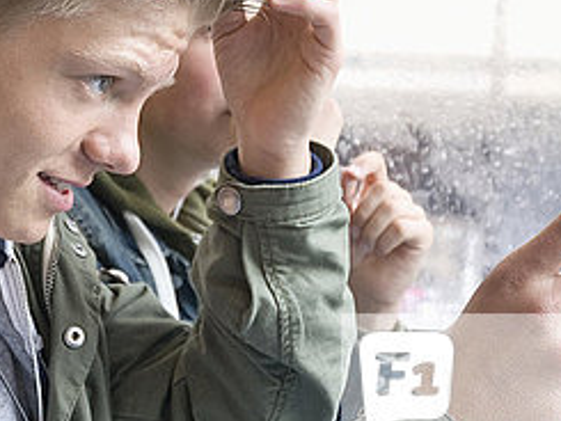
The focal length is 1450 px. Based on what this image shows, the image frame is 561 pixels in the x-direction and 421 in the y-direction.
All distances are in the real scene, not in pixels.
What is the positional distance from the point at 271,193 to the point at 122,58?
266 mm

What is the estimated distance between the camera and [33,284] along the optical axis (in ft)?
4.59

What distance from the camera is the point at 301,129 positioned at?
1.34 metres

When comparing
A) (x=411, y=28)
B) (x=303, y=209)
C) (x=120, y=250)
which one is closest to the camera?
(x=303, y=209)

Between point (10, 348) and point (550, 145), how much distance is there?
4.49 ft

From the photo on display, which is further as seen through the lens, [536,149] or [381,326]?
[536,149]

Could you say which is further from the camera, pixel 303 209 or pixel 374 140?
pixel 374 140

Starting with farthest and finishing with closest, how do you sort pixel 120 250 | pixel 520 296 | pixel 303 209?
pixel 120 250
pixel 303 209
pixel 520 296

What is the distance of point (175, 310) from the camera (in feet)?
5.91

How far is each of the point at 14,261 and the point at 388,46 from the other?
1205 mm

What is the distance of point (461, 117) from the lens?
2.50m

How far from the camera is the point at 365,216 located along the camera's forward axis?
6.00 feet

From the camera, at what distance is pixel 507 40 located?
8.06 ft

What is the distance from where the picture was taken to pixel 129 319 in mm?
1474

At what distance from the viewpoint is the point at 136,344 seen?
1.46m

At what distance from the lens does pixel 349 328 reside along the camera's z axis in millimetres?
1443

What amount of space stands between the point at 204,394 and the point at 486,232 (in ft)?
3.97

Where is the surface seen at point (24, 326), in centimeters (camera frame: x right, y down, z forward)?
(-24, 11, 136)

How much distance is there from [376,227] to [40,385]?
1.95ft

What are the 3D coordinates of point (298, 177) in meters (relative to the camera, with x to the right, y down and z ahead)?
(0.02, -0.03, 1.37)

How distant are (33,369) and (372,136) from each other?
1.27m

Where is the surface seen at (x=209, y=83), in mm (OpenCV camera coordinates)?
(-91, -163, 1859)

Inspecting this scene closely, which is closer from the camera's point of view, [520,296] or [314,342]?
[520,296]
